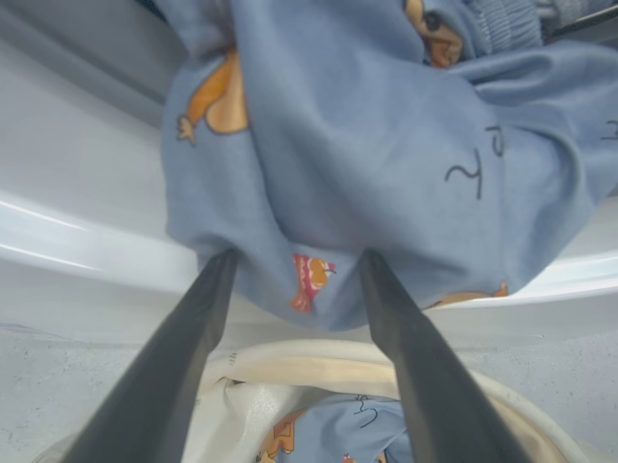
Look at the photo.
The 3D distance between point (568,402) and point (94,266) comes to 60.8 cm.
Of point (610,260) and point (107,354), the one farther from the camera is point (107,354).
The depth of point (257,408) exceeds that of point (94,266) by 8.8 cm.
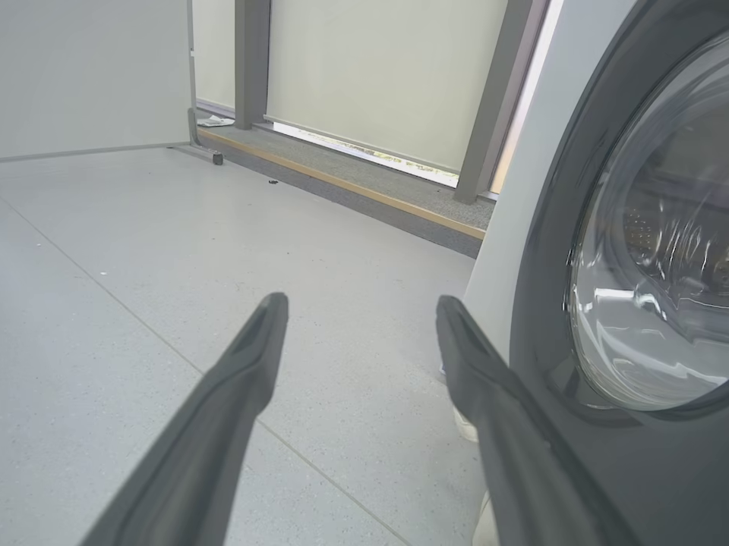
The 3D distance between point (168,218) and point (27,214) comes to 40.8 cm.
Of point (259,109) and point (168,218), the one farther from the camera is point (259,109).
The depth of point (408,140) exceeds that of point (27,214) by 50.0 cm.
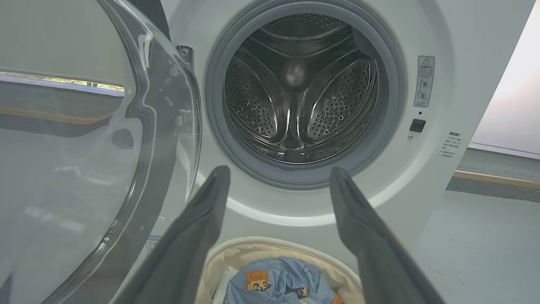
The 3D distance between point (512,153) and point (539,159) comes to 22.0 cm.
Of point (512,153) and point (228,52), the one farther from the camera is point (512,153).
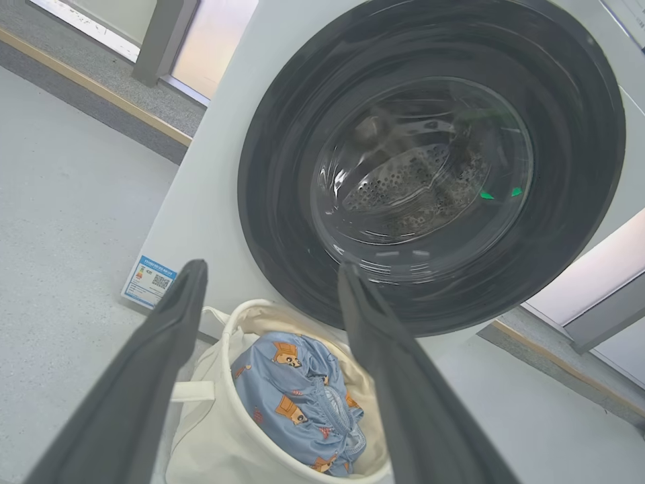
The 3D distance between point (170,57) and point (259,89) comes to 91.8 cm.
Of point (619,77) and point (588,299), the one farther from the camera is point (588,299).
